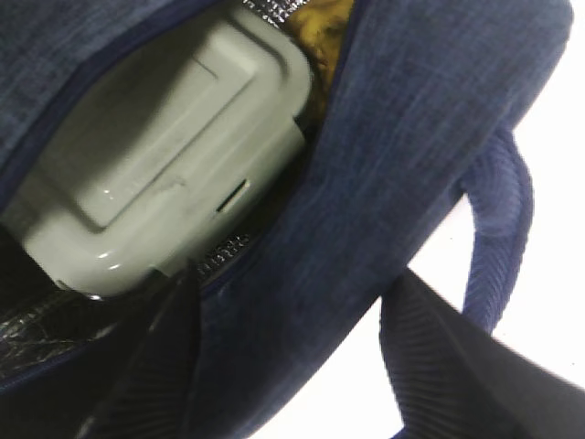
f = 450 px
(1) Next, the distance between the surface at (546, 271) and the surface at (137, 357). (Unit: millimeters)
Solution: I'd say 288 mm.
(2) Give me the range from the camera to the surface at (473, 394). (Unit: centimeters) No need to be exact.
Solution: Roughly 7 cm.
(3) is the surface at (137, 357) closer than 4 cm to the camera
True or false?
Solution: false
